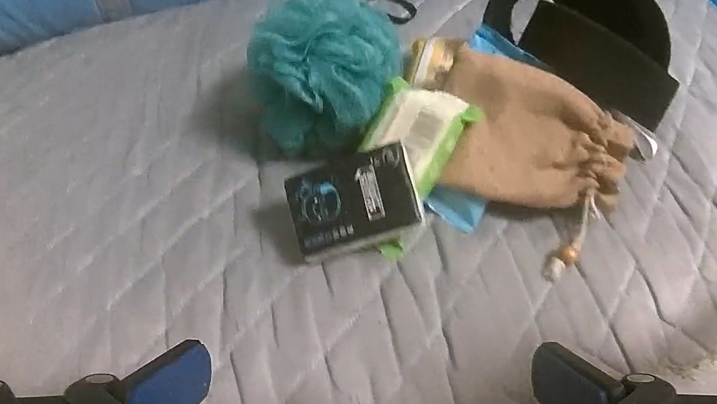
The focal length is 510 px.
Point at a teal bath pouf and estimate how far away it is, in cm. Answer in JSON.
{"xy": [322, 69], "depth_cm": 30.2}
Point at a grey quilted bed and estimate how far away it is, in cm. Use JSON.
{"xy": [70, 212], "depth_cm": 34.6}
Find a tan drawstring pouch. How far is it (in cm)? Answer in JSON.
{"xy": [540, 144], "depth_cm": 31.2}
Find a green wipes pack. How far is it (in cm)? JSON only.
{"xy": [424, 123], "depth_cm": 30.7}
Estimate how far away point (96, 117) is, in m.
0.425
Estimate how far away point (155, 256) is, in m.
0.315
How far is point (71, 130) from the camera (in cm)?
41.6
